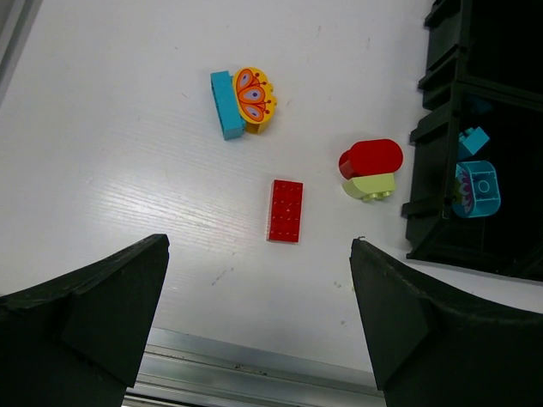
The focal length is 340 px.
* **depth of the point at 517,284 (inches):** 15.6
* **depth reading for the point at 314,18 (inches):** 16.1
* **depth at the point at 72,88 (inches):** 14.0
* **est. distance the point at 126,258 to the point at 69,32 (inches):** 14.4
